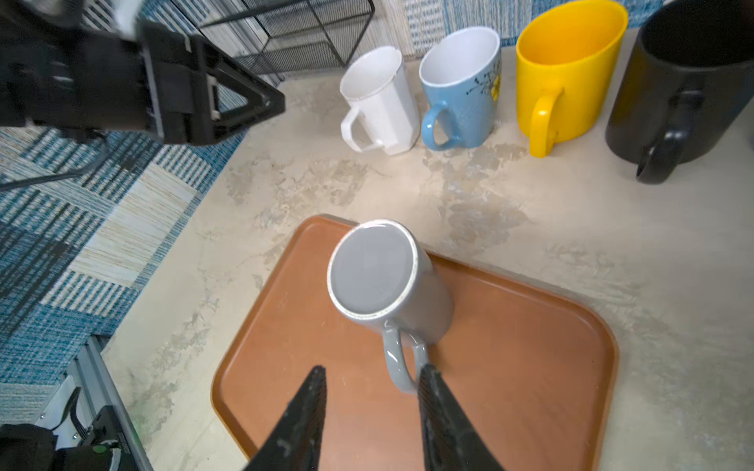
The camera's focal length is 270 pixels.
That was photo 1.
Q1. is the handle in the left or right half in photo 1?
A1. Right.

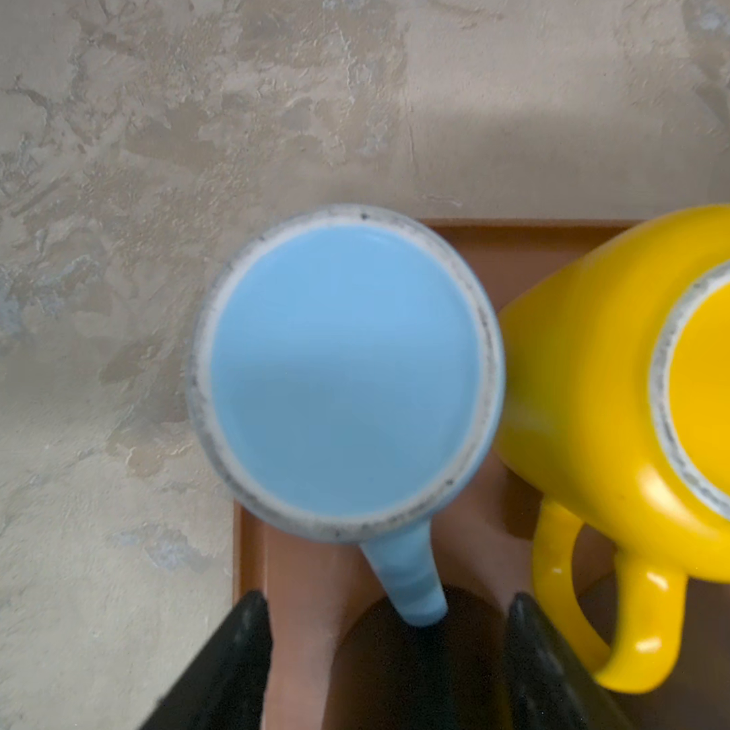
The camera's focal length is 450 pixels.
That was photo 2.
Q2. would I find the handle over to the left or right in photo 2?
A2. Right.

